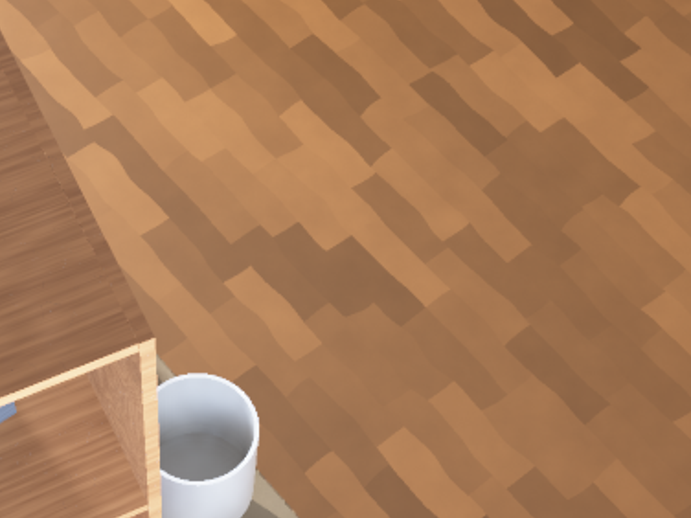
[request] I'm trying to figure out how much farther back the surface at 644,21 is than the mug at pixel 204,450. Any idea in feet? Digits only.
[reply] 3.8
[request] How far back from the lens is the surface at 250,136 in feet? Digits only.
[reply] 7.0
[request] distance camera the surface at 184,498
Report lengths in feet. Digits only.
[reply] 3.5
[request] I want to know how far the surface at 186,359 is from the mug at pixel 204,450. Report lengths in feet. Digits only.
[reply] 2.6
